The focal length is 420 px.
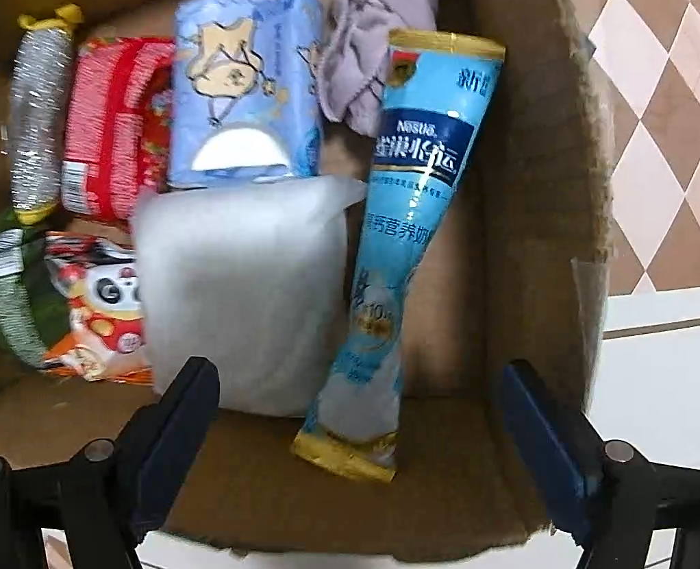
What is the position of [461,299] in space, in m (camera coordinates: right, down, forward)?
(0.053, 0.007, 0.197)

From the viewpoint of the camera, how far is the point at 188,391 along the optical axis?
9.4 centimetres

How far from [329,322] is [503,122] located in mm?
97

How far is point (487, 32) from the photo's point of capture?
13.4 centimetres

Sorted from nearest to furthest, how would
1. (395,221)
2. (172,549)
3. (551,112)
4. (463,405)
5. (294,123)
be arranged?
1. (551,112)
2. (395,221)
3. (294,123)
4. (463,405)
5. (172,549)

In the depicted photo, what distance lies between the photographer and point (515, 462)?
13.3 cm

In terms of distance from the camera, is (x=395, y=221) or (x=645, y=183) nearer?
(x=395, y=221)

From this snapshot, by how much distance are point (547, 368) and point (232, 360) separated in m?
0.112

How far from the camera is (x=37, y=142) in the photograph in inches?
6.67

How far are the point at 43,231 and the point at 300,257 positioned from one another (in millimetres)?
166

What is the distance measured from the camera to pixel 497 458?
5.89 inches

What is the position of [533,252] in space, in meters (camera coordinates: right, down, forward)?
(0.059, -0.009, 0.127)

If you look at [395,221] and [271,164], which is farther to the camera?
[271,164]

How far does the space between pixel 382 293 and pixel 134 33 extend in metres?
0.207

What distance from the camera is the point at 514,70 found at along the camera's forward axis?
0.385 feet

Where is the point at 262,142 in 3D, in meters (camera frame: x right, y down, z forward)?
(-0.035, -0.057, 0.162)

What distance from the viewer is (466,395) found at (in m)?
0.207

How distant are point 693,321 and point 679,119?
0.115m

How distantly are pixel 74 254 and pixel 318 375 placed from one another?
130 millimetres

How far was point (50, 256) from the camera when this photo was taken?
0.542 feet

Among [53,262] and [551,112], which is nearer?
[551,112]

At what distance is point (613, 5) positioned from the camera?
0.523ft

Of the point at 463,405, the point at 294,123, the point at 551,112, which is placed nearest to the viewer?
the point at 551,112
